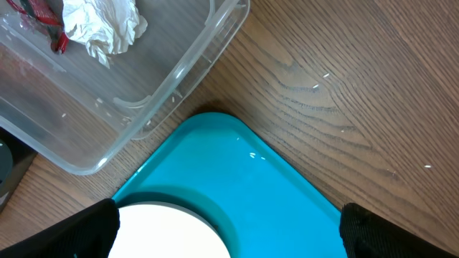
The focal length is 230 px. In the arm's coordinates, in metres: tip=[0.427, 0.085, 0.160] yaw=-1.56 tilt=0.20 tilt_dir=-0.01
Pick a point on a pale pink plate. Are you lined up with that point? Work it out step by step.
Pale pink plate: pixel (166, 235)
Where the gripper would land: (229, 123)
Error right in the image ≈ -0.074 m
Error up in the image ≈ -0.137 m
Image right, in the arm's axes = (cos(yaw), sin(yaw)) = (cos(-1.56), sin(-1.56)) = (0.011, -1.000)
Image up, in the arm's axes = (-sin(yaw), cos(yaw)) = (1.000, 0.011)
Move = error right × image right + error up × image up = -0.074 × (0.011, -1.000) + (-0.137) × (1.000, 0.011) = (-0.138, 0.072) m
Goal = tip + move = (0.427, 0.085) + (-0.138, 0.072) = (0.289, 0.157) m
Length of the move = √((-0.138)² + 0.072²) = 0.156 m
Lined up (within 0.02 m)? 0.156 ≥ 0.02, so no
